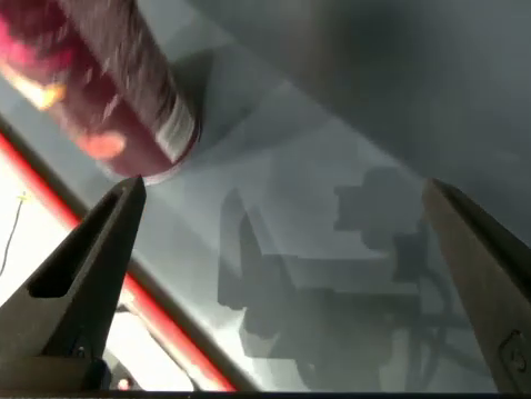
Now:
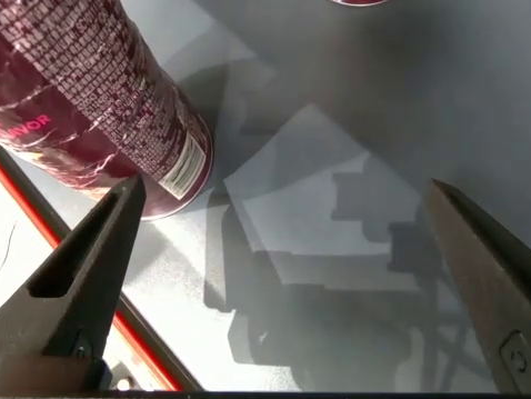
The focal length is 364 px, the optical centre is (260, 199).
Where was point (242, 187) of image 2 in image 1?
[228, 153]
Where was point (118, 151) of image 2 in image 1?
[122, 96]
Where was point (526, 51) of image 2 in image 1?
[476, 32]
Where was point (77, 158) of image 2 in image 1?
[85, 99]
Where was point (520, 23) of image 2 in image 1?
[470, 9]
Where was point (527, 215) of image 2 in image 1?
[480, 170]
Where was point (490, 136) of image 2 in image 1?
[446, 104]
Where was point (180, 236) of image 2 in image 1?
[173, 197]
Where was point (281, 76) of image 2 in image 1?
[261, 58]
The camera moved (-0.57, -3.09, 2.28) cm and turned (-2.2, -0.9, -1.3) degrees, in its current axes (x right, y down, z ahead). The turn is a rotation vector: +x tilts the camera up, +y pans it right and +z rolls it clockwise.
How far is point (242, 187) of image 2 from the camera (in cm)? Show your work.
Same point in image 1: (228, 153)
Lens distortion: small
Corrected for the turn = (228, 153) rotated by (2.2, 0.9, 1.3) degrees = (235, 138)
Parallax in y = 138 - 187 = -49 px
Pixels from centre = 138 - 199 = -61 px
Depth = (focal length * move down - pixels from centre * move ahead) / parallax = (364 * (-3.09) - (-61) * 2.28) / (-49) = (-1124.76 - (-139.08)) / (-49) = -985.68 / (-49) = 20.1 cm
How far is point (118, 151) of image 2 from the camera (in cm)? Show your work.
Same point in image 1: (122, 96)
Lens distortion: small
Corrected for the turn = (122, 96) rotated by (2.2, 0.9, 1.3) degrees = (129, 78)
Parallax in y = 78 - 151 = -73 px
Pixels from centre = 78 - 199 = -121 px
Depth = (focal length * move down - pixels from centre * move ahead) / parallax = (364 * (-3.09) - (-121) * 2.28) / (-73) = (-1124.76 - (-275.88)) / (-73) = -848.88 / (-73) = 11.6 cm
